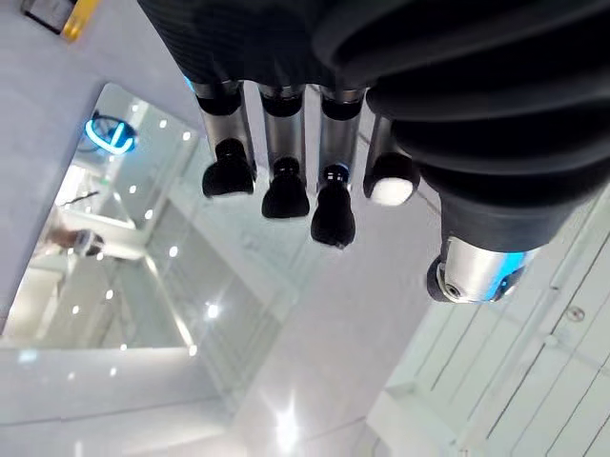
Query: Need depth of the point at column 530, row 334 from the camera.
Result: The depth is 158.8 centimetres.
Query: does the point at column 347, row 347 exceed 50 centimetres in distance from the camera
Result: yes
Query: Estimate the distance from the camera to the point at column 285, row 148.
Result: Looks like 12.8 centimetres.
